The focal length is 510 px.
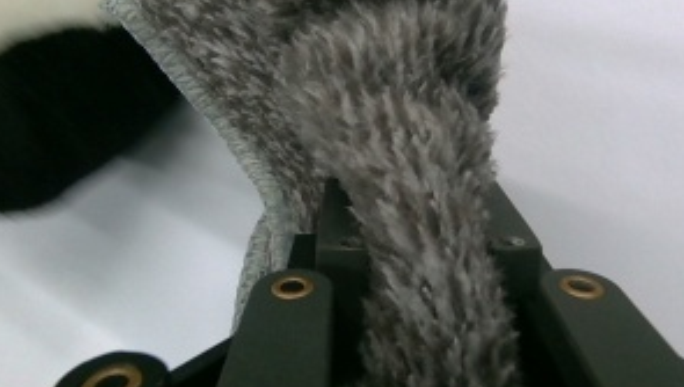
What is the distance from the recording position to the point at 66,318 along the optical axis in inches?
7.64

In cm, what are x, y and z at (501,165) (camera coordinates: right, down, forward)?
(5.5, -1.0, 17.1)

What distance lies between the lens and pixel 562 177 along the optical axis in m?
0.162

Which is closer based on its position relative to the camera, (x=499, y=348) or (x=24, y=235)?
(x=499, y=348)

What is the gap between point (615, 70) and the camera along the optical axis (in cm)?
17.2

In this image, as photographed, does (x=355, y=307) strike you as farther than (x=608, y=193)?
No

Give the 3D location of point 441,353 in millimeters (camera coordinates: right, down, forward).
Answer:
(14, 22, 69)

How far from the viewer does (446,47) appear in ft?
0.275

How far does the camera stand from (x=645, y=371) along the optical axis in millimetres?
54

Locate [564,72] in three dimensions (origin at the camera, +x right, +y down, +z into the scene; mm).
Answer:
(81, -44, 177)

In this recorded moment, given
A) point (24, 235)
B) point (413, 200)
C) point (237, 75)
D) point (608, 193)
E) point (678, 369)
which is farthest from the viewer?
point (24, 235)

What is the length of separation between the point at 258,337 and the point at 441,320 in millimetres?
25

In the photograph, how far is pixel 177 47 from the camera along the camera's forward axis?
11.2 cm

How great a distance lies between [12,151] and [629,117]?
8.30 inches

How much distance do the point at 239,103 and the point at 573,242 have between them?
4.27 inches

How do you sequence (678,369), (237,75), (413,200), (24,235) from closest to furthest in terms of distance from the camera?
(678,369)
(413,200)
(237,75)
(24,235)

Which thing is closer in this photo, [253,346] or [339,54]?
[253,346]

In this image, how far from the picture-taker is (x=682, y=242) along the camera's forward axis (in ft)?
0.479

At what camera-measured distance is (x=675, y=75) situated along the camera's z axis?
0.165 metres

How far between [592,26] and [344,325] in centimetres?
16.2

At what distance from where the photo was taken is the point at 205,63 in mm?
112
